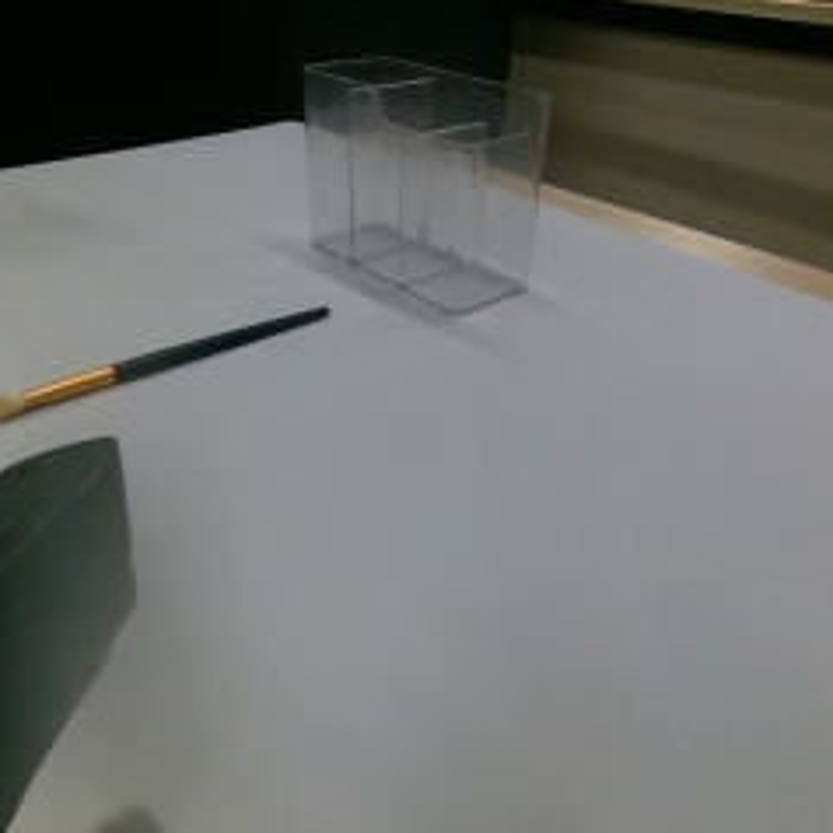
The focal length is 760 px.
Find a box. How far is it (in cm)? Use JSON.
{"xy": [425, 180], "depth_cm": 35.9}
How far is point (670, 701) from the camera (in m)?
0.196
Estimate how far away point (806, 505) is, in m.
0.266
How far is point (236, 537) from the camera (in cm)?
24.3
